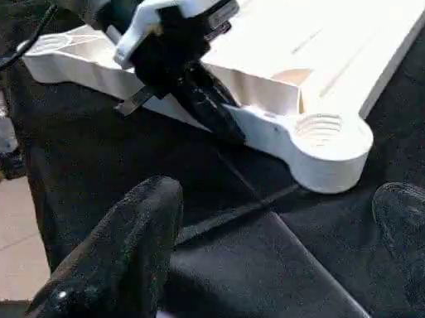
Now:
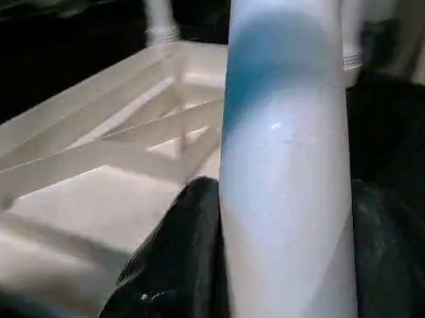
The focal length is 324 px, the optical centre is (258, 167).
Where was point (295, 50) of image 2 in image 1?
out of view
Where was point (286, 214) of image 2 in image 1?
out of view
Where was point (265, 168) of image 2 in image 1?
out of view
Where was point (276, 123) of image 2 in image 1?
out of view
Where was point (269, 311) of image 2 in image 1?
out of view
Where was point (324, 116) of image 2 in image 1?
out of view
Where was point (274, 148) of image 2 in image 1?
out of view
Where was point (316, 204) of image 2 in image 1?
out of view
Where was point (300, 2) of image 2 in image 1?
out of view
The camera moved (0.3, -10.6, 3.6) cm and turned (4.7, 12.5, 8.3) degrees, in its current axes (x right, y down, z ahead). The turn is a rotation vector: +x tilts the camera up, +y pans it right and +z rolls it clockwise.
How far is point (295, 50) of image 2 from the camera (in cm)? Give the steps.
In image 1: out of view, so can't triangulate
Depth by eye ≈ 9.6 cm
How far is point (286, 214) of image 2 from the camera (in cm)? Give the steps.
In image 1: out of view, so can't triangulate
Depth by eye ≈ 8.5 cm
